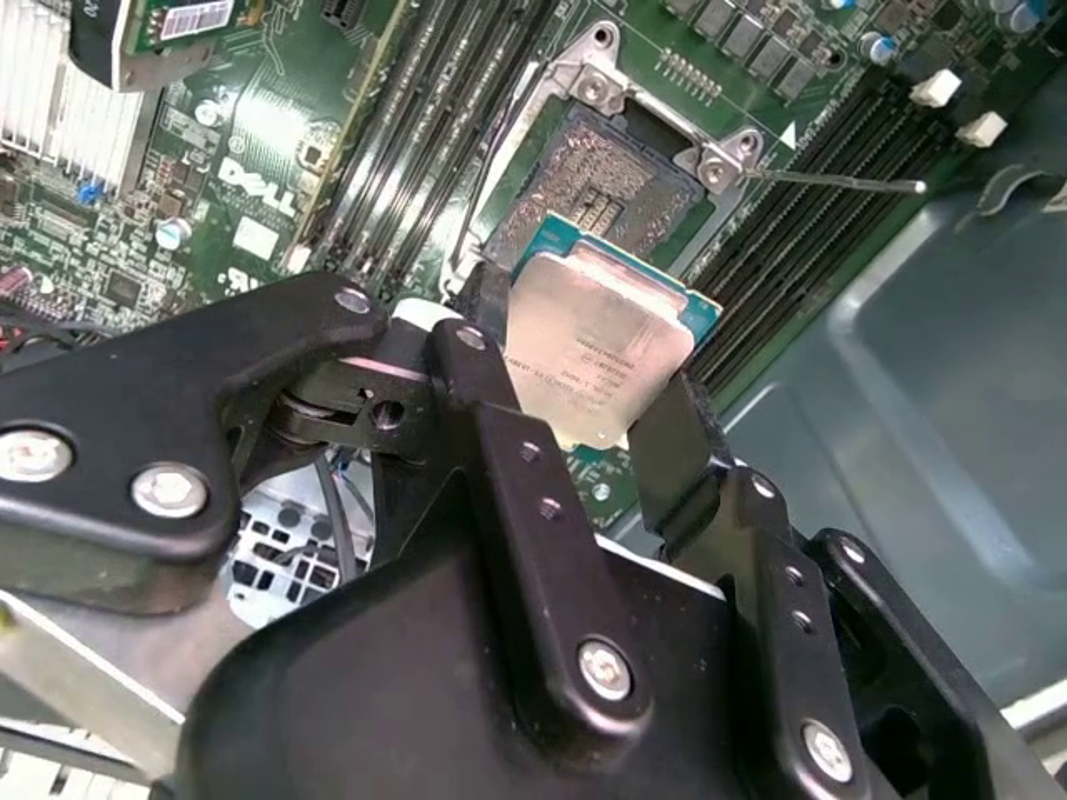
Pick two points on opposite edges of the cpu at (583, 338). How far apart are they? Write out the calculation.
Actual size ~ 4.2 cm
Edge pixels: (506, 294), (664, 384)
Size in pixels = sqrt((664 - 506)**2 + (384 - 294)**2) = 182 px
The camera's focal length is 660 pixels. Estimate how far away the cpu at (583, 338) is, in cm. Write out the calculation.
Depth = focal length * actual size / size in pixels = 660 * 4.2 / 182 = 15.2 cm
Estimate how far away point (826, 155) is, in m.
0.209
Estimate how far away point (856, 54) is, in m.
0.193
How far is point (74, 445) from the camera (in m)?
0.060
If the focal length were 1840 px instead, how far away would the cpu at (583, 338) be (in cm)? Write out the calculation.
Depth = focal length * actual size / size in pixels = 1840 * 4.2 / 182 = 42.5 cm
